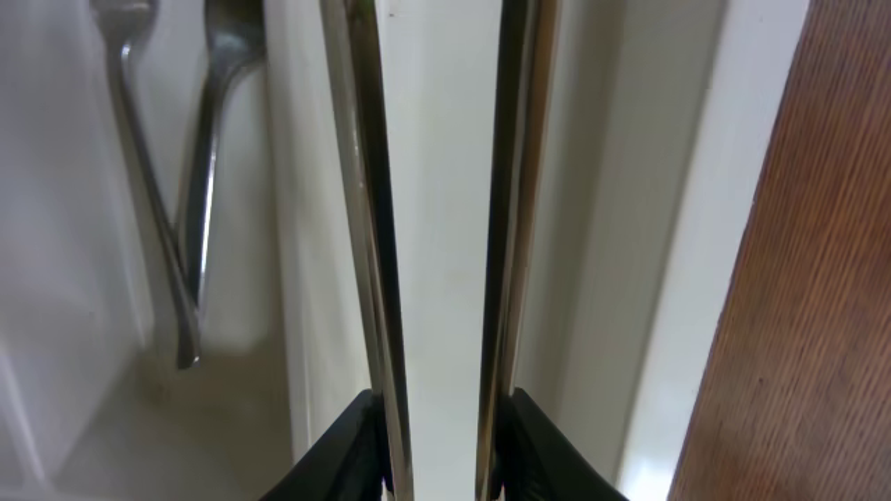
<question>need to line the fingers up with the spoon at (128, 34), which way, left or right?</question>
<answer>Left.</answer>
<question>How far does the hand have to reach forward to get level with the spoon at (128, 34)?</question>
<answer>9.7 centimetres.</answer>
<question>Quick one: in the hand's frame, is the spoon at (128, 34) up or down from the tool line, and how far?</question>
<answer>Up by 7.2 centimetres.</answer>
